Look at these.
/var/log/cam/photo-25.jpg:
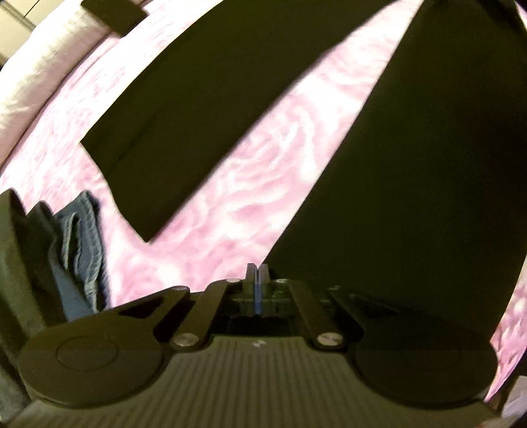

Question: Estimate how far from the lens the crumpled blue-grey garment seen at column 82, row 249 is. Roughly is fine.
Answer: Approx. 0.23 m

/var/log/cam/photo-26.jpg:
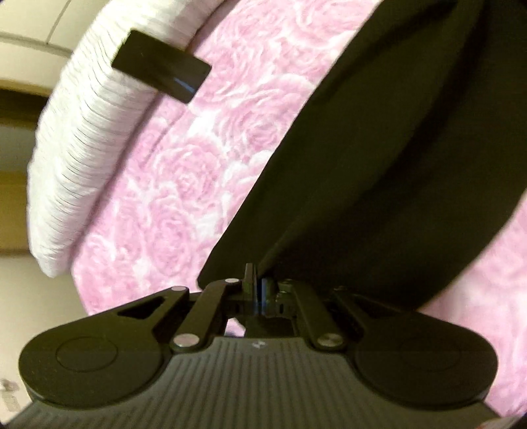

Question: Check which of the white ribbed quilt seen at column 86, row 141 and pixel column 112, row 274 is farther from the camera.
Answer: Pixel column 112, row 274

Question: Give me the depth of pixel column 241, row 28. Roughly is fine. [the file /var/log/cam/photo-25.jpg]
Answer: Approx. 0.25 m

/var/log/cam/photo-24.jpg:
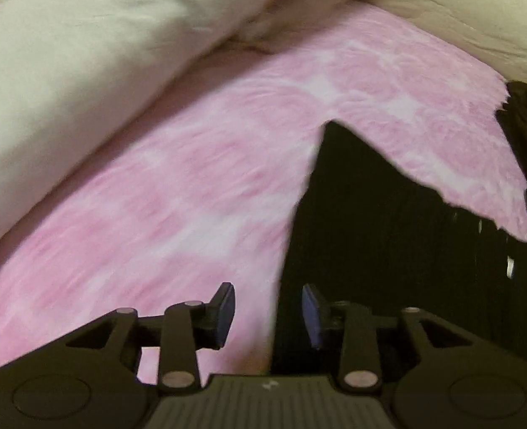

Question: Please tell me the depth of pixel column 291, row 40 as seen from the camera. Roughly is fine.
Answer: Approx. 0.45 m

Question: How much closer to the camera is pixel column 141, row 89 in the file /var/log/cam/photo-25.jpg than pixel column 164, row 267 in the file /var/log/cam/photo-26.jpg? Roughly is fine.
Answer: 0.11 m

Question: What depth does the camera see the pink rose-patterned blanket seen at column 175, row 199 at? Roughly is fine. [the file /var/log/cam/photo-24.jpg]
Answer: Approx. 0.30 m

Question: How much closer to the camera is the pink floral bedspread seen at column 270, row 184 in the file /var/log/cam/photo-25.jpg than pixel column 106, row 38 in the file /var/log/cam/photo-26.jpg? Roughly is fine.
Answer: 0.12 m

